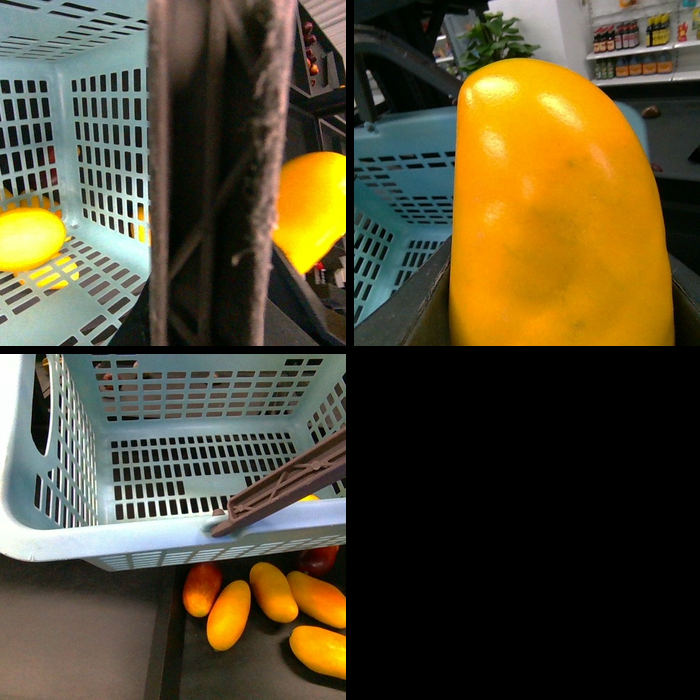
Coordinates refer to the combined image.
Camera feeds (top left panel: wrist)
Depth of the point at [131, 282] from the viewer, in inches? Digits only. 11.1
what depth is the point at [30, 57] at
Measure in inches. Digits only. 11.2
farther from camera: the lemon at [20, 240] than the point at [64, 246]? No.
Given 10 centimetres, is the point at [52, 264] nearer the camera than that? No.
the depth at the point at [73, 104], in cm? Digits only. 31.7
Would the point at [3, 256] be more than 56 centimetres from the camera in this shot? No.
